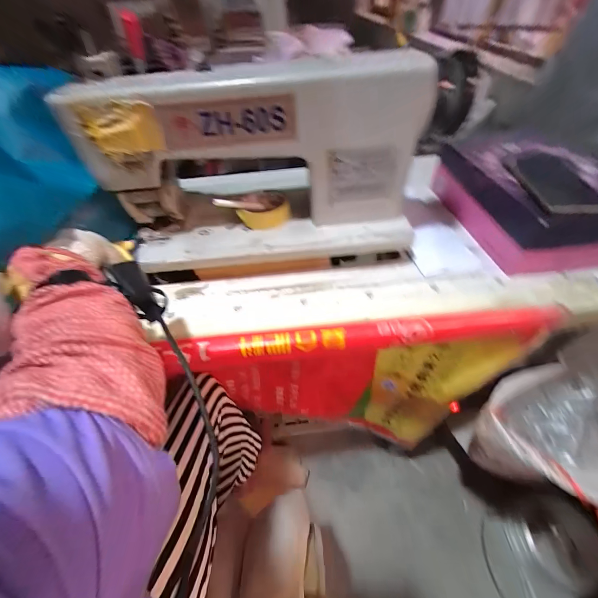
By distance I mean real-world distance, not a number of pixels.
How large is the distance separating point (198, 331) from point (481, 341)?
17.24 inches

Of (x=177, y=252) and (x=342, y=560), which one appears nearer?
(x=177, y=252)

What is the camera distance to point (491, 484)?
82.7 cm

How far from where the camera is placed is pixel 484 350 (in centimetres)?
45.2

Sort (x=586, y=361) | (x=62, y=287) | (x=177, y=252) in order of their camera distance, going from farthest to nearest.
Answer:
(x=586, y=361)
(x=177, y=252)
(x=62, y=287)

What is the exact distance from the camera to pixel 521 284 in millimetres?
421

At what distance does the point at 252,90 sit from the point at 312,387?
56.4 cm

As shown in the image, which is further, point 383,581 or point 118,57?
point 383,581

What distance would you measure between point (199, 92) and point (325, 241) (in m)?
0.242

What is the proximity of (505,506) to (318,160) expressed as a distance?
1.044 m

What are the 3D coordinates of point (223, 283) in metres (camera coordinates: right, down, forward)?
(-0.124, -0.025, 0.457)

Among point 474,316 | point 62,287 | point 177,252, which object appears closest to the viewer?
point 62,287

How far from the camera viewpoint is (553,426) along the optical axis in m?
0.566

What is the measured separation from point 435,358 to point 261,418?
0.628 metres

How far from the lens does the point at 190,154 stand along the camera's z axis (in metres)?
0.367

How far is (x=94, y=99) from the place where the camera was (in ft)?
1.046

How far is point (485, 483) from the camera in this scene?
0.836 m

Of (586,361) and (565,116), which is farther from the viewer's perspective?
(565,116)

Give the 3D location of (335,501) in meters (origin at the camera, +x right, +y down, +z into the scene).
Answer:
(0.116, 0.641, 0.881)

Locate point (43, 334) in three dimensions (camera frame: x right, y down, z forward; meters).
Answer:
(-0.175, 0.024, 0.191)

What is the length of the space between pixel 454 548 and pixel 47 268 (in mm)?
1150

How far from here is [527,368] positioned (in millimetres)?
524

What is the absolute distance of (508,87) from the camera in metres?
0.970
